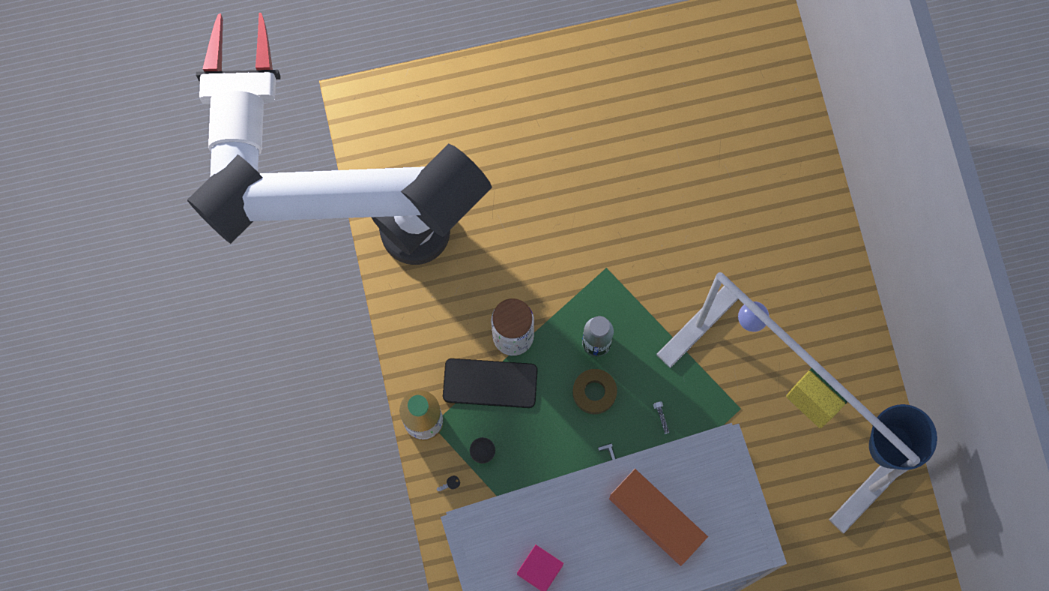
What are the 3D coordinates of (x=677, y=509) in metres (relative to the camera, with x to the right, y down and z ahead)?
(0.181, 0.252, 2.145)

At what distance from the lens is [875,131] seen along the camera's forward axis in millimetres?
2652

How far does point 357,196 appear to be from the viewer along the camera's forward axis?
2.407 m

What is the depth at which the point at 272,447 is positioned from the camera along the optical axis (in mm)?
3732

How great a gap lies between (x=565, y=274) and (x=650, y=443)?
29.8 cm

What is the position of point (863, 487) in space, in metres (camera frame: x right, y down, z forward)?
(0.517, 0.293, 2.771)

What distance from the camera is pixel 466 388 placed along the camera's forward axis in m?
2.811

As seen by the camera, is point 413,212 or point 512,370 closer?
point 413,212

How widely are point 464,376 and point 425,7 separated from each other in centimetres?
136.2

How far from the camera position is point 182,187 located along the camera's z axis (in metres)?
3.857

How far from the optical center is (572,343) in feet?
9.300

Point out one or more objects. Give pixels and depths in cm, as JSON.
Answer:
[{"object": "bottle", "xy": [421, 415], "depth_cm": 266.0}]

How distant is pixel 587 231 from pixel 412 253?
0.279 metres

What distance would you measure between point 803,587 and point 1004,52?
163.4 cm

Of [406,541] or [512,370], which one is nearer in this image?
[512,370]

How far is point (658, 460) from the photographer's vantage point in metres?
2.210

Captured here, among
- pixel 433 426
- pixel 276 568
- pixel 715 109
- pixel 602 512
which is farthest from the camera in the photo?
pixel 276 568

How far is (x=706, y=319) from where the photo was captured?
2830 mm
